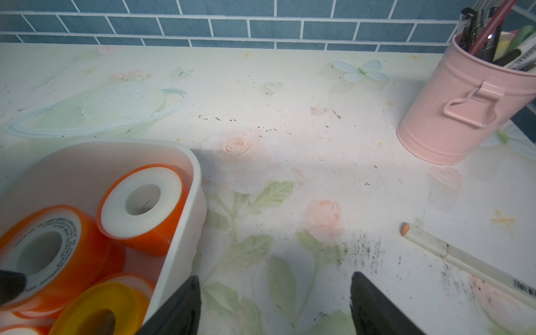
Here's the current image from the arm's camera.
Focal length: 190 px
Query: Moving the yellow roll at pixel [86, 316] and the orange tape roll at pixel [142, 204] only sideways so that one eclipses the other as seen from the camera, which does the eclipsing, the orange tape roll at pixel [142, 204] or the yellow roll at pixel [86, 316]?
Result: the yellow roll
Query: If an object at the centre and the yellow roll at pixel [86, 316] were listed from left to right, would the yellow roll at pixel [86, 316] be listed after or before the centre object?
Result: before
